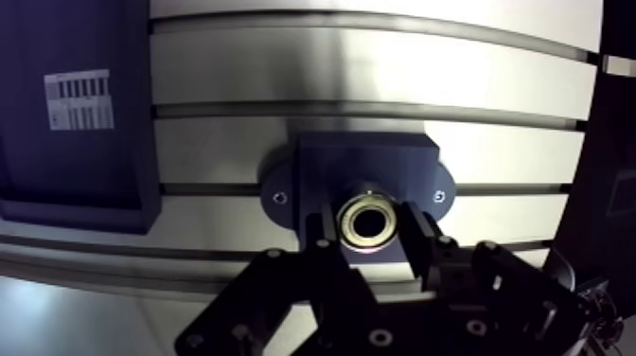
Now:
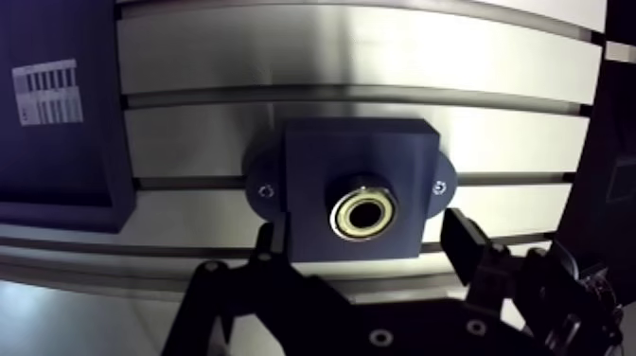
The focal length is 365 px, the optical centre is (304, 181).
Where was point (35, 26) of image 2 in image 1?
[68, 36]
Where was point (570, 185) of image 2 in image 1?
[566, 195]
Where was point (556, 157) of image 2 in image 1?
[552, 169]
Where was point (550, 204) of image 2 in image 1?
[547, 213]
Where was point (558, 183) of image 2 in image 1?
[555, 194]
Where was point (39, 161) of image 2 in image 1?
[67, 164]
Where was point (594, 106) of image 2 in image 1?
[589, 121]
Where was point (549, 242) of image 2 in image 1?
[547, 250]
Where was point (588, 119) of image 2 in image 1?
[583, 134]
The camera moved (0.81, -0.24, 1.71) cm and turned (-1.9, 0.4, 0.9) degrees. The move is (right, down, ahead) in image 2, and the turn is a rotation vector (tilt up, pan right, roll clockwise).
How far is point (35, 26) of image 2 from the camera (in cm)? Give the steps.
Same point in image 1: (68, 36)
Lens distortion: too large to triangulate
Estimated depth ≈ 14.5 cm
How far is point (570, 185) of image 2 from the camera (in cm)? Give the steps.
Same point in image 1: (566, 195)
Lens distortion: too large to triangulate
Estimated depth ≈ 21.0 cm
